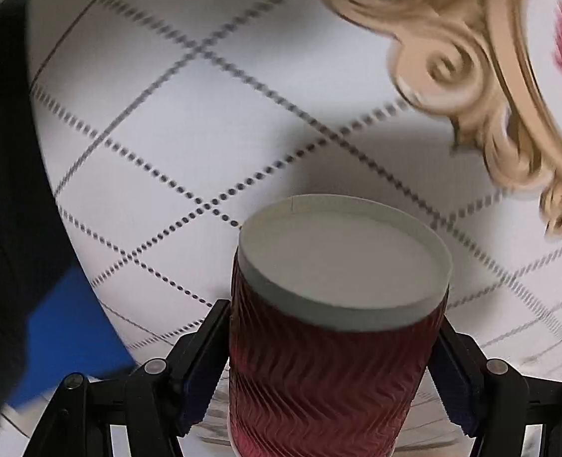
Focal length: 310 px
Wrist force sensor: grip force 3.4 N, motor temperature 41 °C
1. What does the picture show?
A dark red ribbed paper cup, upside down with its pale base facing the camera, sits between black gripper fingers above a white surface with dotted lines and an ornate tan design.
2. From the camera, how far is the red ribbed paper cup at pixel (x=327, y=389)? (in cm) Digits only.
6.7
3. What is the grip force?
3.4 N
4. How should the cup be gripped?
Gently, so it isn't crushed.
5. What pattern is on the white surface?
It has dark dotted lines crossing in a diamond lattice.
